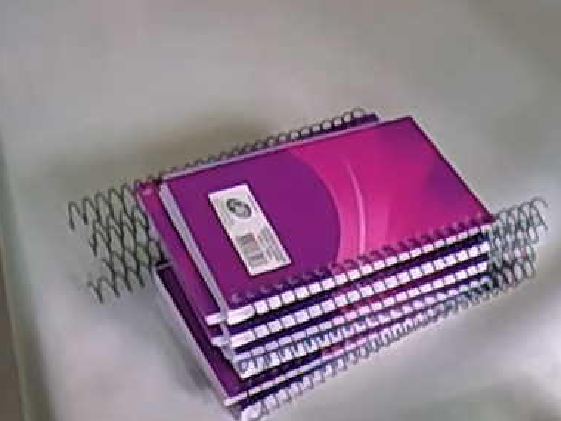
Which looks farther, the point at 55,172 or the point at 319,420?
the point at 55,172

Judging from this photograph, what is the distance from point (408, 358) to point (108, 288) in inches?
5.82

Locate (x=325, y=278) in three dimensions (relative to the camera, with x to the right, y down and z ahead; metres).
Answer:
(0.019, 0.029, 0.380)

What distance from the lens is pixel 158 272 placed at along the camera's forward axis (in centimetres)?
43.8

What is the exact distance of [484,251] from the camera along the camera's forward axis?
415 mm

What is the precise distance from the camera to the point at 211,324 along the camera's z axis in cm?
37.2

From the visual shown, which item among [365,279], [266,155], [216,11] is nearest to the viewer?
[365,279]

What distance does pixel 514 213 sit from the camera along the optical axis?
418mm

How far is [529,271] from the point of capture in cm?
44.4

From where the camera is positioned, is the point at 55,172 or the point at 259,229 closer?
the point at 259,229

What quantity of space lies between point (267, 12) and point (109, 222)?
23.7 cm

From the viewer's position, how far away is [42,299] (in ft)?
1.44

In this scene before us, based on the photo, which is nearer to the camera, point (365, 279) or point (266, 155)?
point (365, 279)

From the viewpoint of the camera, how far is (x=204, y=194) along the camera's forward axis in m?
0.41

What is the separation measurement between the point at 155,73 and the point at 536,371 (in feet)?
0.95

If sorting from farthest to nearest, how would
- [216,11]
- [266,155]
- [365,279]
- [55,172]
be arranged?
[216,11], [55,172], [266,155], [365,279]

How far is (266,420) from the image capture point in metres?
0.40

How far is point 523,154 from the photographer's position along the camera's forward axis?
0.53 meters

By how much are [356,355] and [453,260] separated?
6.4 centimetres

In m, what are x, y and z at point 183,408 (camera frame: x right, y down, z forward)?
(-0.043, 0.089, 0.405)

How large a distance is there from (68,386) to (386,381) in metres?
0.14

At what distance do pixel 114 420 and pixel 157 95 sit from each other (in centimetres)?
21.6

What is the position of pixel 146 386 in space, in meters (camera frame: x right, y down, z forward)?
(-0.061, 0.080, 0.410)
